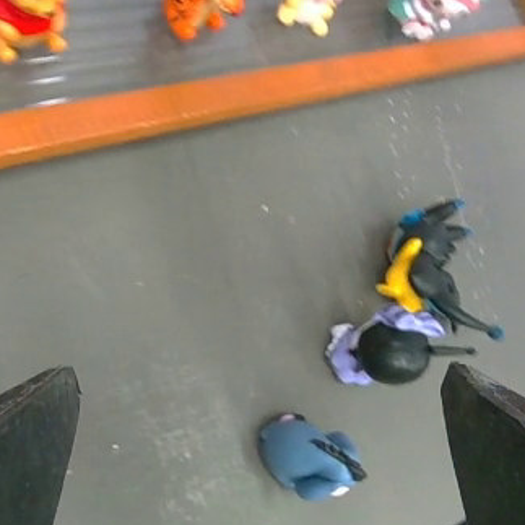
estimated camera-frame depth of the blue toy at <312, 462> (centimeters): 27.1
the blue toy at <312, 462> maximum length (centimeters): 5.0
